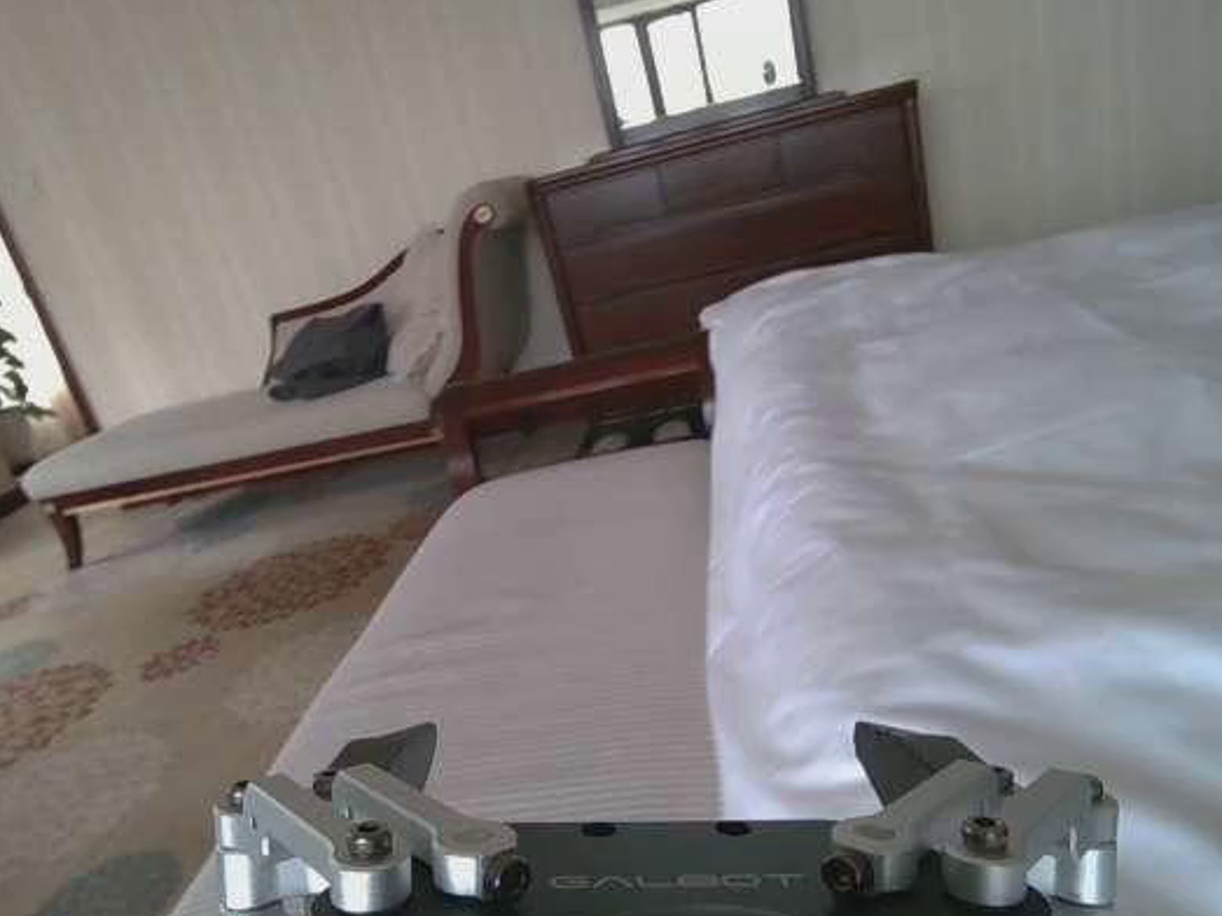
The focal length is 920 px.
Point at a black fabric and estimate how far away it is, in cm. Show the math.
Location: (337, 354)
Edge pixels: (272, 370), (387, 338)
Apparent size = √((387 - 272)² + (370 - 338)²) = 119 px
Physical size ≈ 40.8 cm
Distance from the camera = focal length × physical size / apparent size = 920 × 40.8 / 119 = 315.4 cm
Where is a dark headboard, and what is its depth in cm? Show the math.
Location: (657, 227)
Edge pixels: (552, 269), (922, 170)
Apparent size = √((922 - 552)² + (269 - 170)²) = 383 px
Physical size ≈ 113.3 cm
Distance from the camera = focal length × physical size / apparent size = 920 × 113.3 / 383 = 272.2 cm
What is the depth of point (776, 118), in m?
2.654
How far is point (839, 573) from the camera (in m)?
0.539
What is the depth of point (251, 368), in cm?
365.1
